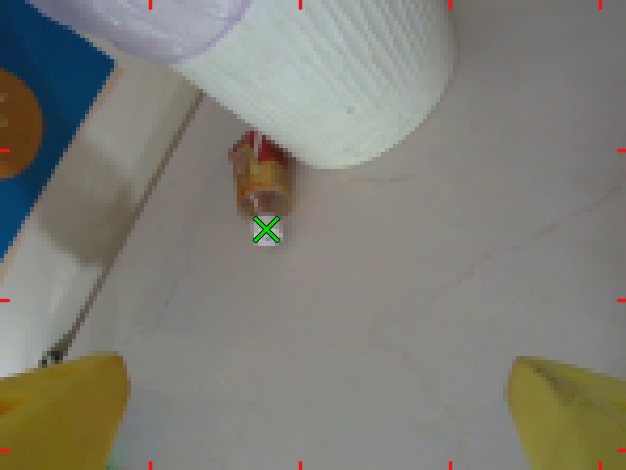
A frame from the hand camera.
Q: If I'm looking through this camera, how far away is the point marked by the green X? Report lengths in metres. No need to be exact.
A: 0.39
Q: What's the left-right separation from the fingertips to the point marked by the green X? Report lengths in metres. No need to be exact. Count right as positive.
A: -0.05
